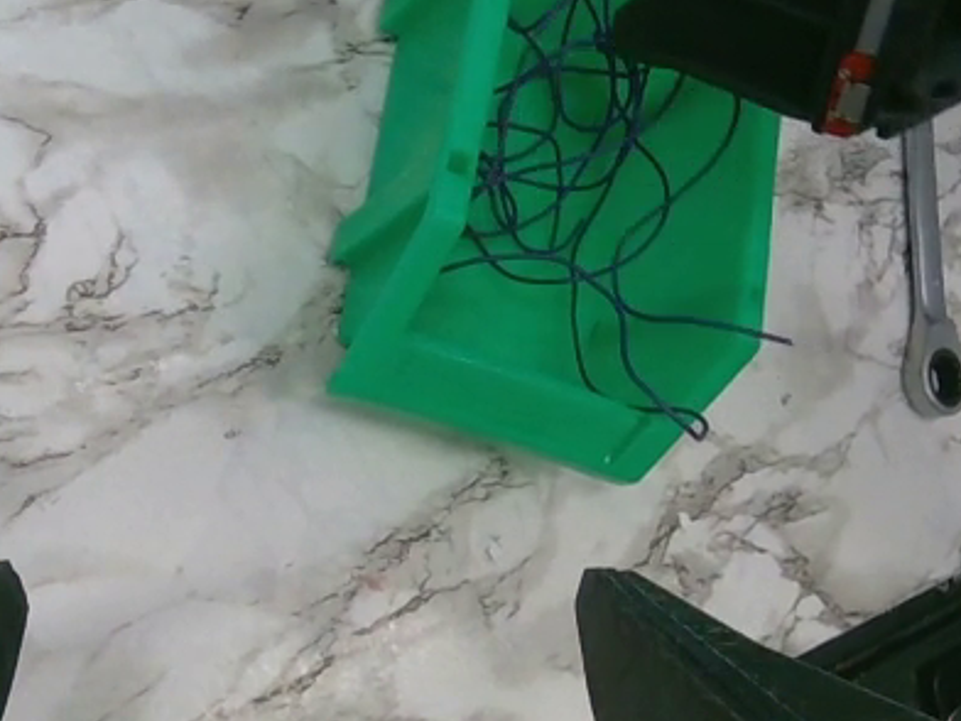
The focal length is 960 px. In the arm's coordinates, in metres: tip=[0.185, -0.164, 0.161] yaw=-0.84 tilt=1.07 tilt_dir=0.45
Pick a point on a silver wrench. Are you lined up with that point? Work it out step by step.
Silver wrench: pixel (932, 364)
Going straight down, the gripper lands at: (99, 598)
Gap right in the image: about 0.395 m
Gap up in the image: about 0.112 m
Image right, in the arm's axes = (cos(yaw), sin(yaw)) = (cos(-0.84), sin(-0.84)) = (0.667, -0.745)
Image up, in the arm's axes = (-sin(yaw), cos(yaw)) = (0.745, 0.667)
Move = gap right * image right + gap up * image up = 0.395 * (0.667, -0.745) + 0.112 * (0.745, 0.667) = (0.347, -0.220) m
New position = tip + move = (0.185, -0.164) + (0.347, -0.220) = (0.532, -0.384) m
Distance to move = sqrt(0.347^2 + (-0.220)^2) = 0.411 m
Lined up (within 0.02 m)? 0.411 >= 0.02, so no
